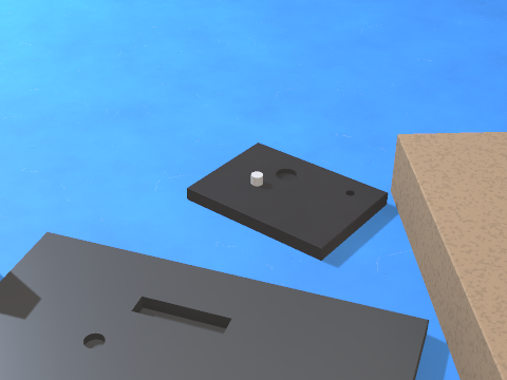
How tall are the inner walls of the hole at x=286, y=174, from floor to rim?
0.003 metres.
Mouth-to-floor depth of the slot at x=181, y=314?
0.008 metres.
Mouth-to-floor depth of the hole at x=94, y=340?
0.004 metres.
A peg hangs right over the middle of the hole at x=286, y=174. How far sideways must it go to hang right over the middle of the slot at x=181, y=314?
0.148 metres.
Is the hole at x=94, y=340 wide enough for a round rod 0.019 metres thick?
No.
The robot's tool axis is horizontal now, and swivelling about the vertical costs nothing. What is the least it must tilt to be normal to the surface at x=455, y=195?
90°.
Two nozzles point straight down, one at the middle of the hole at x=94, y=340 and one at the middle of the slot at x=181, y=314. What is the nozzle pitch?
0.045 metres.
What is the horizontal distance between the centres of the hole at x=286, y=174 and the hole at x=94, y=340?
0.184 metres.
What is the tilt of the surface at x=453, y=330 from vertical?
0°.
